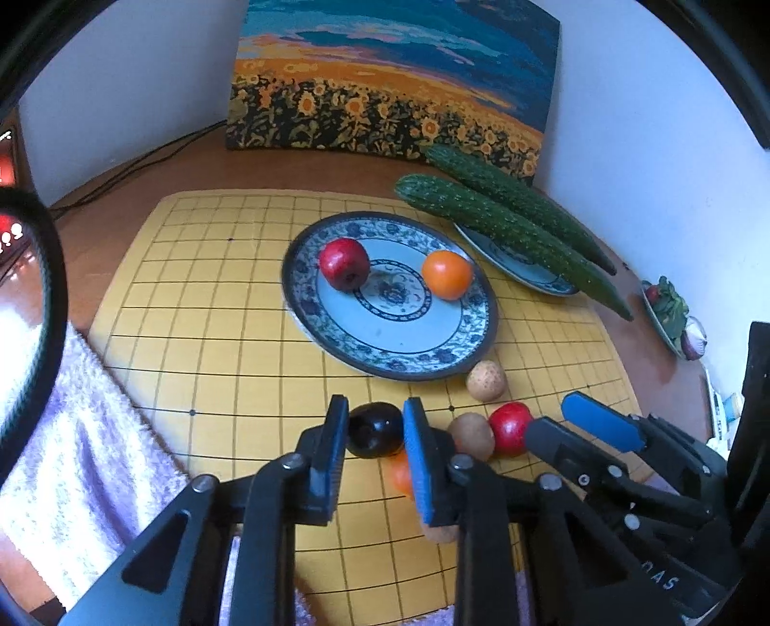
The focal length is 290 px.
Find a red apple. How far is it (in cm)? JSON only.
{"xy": [343, 259], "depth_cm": 17.0}
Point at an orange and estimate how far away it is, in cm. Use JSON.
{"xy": [447, 275], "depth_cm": 18.3}
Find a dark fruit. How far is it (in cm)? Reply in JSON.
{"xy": [375, 426], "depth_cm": 11.8}
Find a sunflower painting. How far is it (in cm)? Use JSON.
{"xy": [378, 77], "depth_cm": 28.2}
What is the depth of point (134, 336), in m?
0.137
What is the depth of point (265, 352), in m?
0.155
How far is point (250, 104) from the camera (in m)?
0.268
